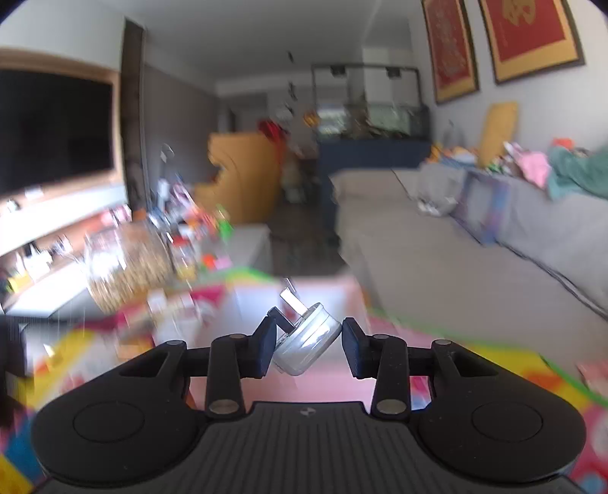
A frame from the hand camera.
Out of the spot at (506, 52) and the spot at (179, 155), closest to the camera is the spot at (506, 52).
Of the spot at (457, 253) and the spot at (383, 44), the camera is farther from the spot at (383, 44).
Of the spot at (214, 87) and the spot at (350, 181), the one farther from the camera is the spot at (214, 87).
